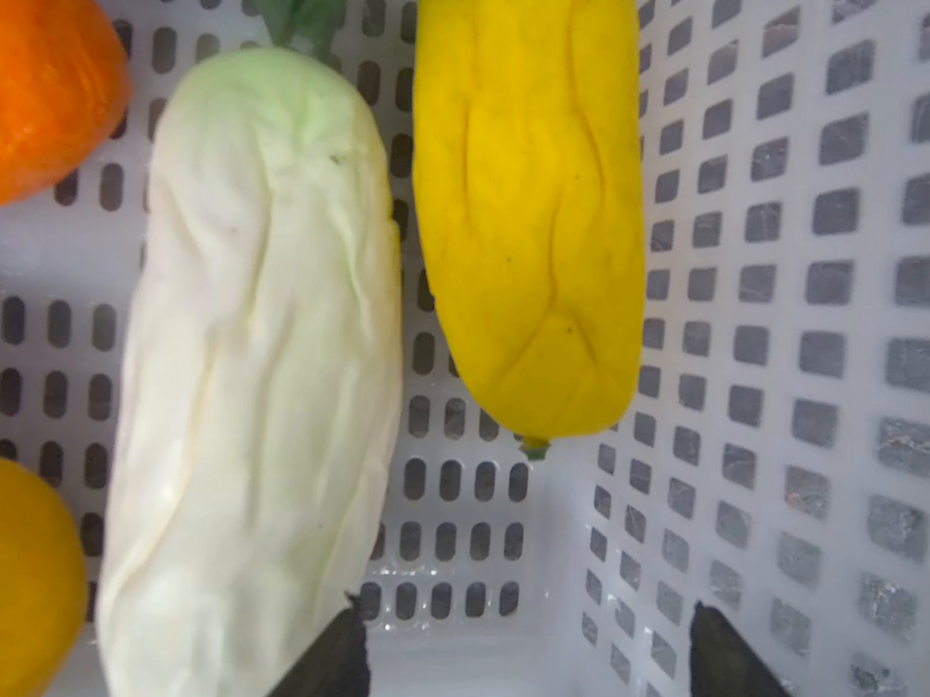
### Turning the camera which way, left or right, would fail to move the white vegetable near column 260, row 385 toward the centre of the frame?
Right

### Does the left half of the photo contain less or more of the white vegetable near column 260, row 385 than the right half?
More

